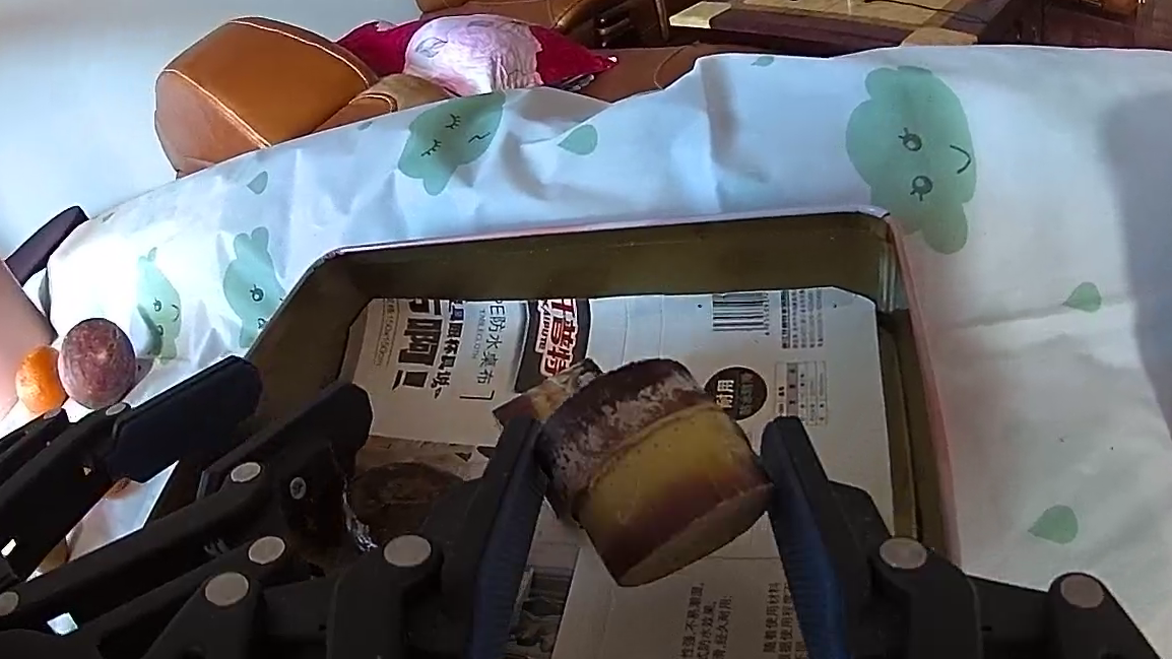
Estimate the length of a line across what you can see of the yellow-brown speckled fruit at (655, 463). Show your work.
True span ~ 3.1 cm
Edge pixels: (575, 518), (729, 415)
Apparent span = sqrt((729 - 575)**2 + (518 - 415)**2) = 185 px
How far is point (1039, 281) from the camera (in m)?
0.17
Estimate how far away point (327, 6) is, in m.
2.08
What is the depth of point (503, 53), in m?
1.25
